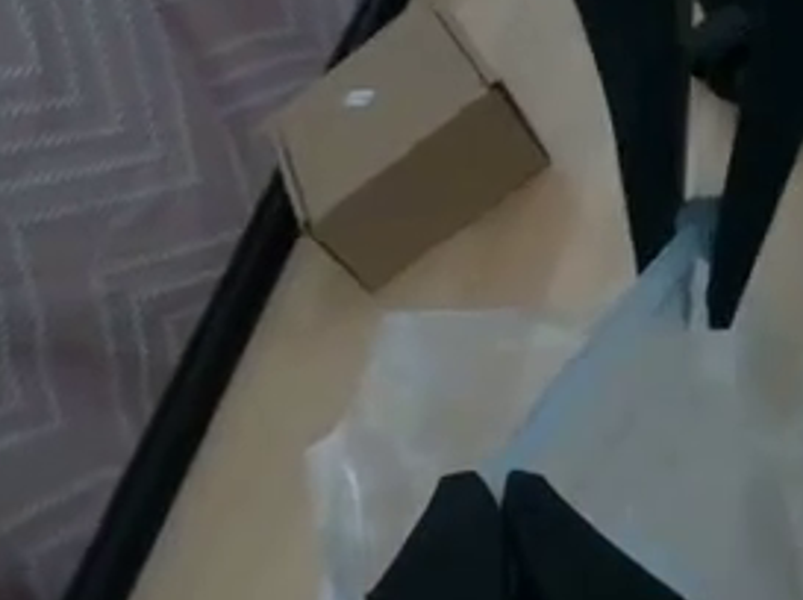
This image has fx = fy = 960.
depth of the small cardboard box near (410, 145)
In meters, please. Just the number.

0.402

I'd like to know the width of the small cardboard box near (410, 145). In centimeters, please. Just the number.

10.2

